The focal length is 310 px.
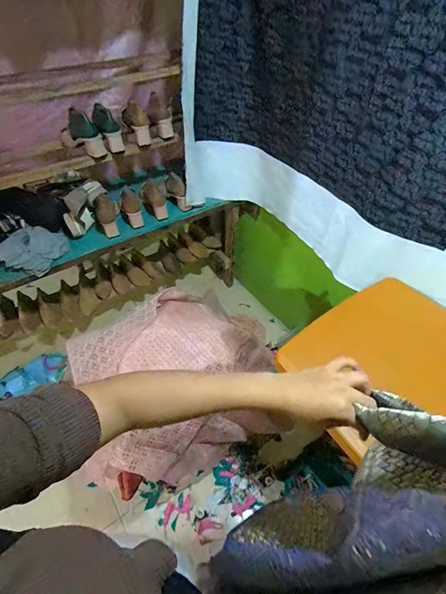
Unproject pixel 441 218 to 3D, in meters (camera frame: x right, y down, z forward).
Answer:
(0.503, -0.182, 0.716)

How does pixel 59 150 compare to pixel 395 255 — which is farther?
pixel 59 150

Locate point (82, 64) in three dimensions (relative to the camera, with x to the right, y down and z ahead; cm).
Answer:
(-48.0, -79.6, 106.3)

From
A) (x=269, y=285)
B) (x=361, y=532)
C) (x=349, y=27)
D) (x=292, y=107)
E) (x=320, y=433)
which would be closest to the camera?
(x=361, y=532)

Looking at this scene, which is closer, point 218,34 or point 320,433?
point 218,34

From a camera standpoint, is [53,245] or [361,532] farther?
[53,245]

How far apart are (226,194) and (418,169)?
74.8 cm

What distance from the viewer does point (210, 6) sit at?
0.90 m

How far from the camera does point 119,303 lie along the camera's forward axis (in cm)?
164.0

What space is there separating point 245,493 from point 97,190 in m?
1.22

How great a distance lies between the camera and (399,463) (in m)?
0.36

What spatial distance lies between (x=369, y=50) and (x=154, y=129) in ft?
2.27

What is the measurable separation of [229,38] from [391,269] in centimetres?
88.7

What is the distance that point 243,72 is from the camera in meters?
1.06

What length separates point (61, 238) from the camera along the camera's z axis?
1.11m

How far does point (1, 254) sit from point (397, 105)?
46.27 inches

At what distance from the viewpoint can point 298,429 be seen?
1.22 meters

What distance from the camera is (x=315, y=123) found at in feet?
3.05

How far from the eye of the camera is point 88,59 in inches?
43.19

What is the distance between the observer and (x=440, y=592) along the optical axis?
25.2 cm

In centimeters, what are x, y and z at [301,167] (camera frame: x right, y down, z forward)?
(26.6, -43.9, 105.6)

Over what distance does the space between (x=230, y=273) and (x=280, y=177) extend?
57.6 centimetres

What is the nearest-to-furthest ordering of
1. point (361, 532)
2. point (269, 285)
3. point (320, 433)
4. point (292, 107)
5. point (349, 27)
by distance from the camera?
1. point (361, 532)
2. point (349, 27)
3. point (292, 107)
4. point (320, 433)
5. point (269, 285)
